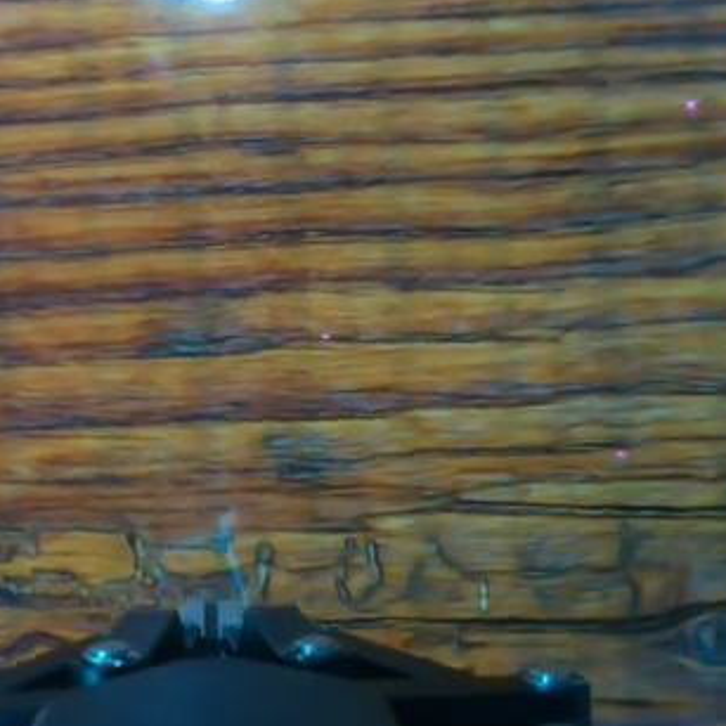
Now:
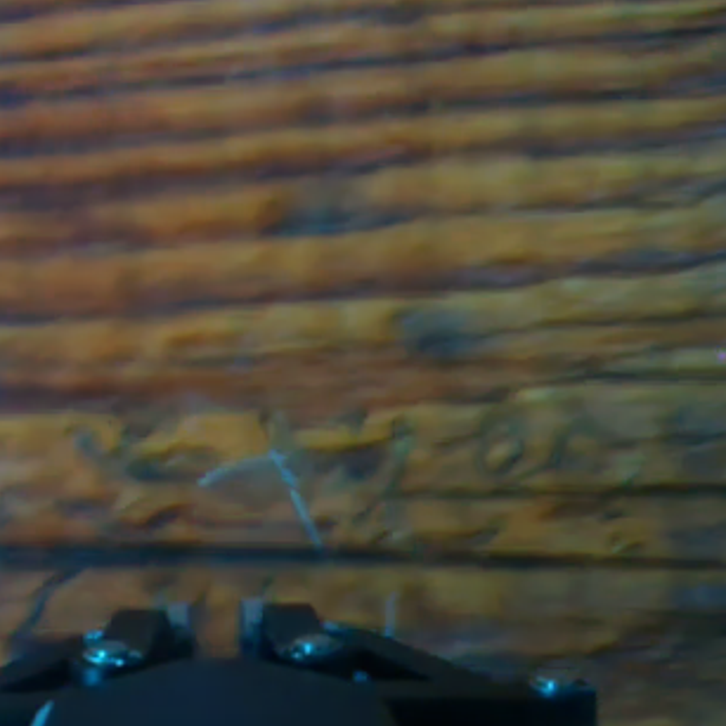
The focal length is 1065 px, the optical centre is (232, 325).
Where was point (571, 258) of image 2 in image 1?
[435, 388]
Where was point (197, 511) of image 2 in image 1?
[63, 630]
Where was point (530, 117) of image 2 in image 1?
[399, 250]
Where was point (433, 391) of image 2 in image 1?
[300, 514]
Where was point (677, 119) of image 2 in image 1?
[538, 258]
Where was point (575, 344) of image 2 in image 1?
[439, 472]
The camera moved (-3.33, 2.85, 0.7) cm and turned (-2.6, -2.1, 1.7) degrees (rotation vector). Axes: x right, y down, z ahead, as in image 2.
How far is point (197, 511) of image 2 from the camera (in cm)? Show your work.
Same point in image 1: (63, 630)
Lens distortion: small
With the camera's turn undone = (63, 630) rotated by (2.6, 2.1, -1.7) degrees = (113, 581)
Shift in x = 113 - 197 = -84 px
Pixels from centre = 113 - 232 = -119 px
Depth = (focal length * move right - pixels from centre * move ahead) / shift = (1065 * (-3.33) - (-119) * 0.7) / (-84) = (-3546.45 - (-83.3)) / (-84) = -3463.15 / (-84) = 41.2 cm
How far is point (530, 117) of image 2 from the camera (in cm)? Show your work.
Same point in image 1: (399, 250)
Lens distortion: small
With the camera's turn undone = (399, 250) rotated by (2.6, 2.1, -1.7) degrees = (437, 195)
Shift in x = 437 - 530 = -93 px
Pixels from centre = 437 - 232 = 205 px
Depth = (focal length * move right - pixels from centre * move ahead) / shift = (1065 * (-3.33) - 205 * 0.7) / (-93) = (-3546.45 - 143.5) / (-93) = -3689.95 / (-93) = 39.7 cm
